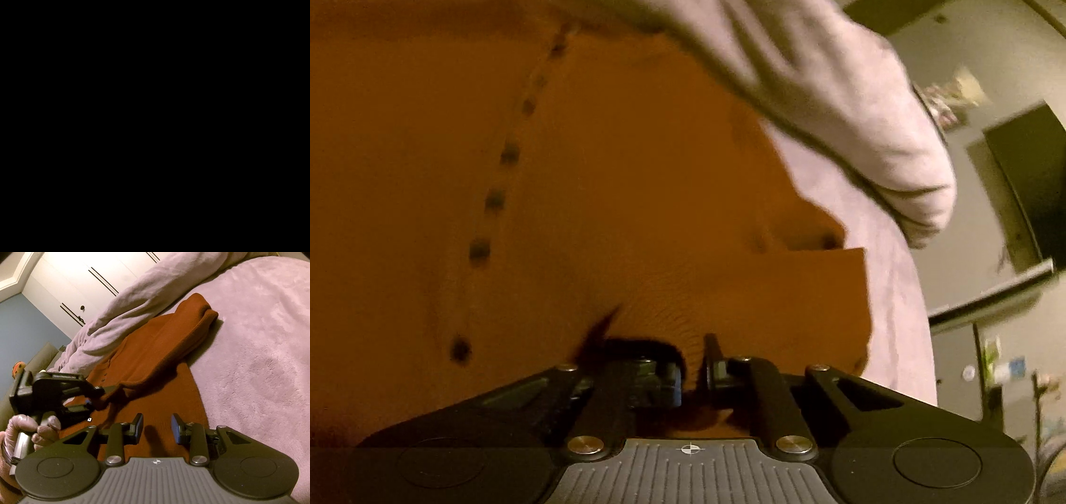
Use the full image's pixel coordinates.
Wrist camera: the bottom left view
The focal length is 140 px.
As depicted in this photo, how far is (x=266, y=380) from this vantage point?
4.12 inches

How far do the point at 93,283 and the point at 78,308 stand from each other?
1.666 feet

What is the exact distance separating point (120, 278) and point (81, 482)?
234.2 centimetres

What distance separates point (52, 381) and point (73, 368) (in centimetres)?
53.4

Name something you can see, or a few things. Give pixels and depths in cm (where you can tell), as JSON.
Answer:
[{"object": "blue wall", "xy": [23, 325]}, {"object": "lilac blanket", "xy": [252, 349], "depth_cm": 13.2}, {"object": "rumpled lilac duvet", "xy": [136, 296], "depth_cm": 41.6}]

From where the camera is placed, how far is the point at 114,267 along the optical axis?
154.3 centimetres

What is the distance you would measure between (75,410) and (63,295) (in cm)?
257.9

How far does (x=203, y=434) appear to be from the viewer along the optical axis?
0.08 metres

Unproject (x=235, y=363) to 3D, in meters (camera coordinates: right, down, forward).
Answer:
(0.085, -0.021, 0.140)

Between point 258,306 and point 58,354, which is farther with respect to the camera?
point 58,354

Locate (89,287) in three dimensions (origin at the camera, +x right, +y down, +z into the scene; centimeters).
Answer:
(-105.7, -149.9, 171.4)

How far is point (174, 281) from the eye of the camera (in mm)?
365

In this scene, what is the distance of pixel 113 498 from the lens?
0.113 ft

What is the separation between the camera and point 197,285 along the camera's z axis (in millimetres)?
374

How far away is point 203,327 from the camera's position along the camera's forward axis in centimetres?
16.9

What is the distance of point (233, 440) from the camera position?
0.07m

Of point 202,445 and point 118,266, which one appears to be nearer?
point 202,445
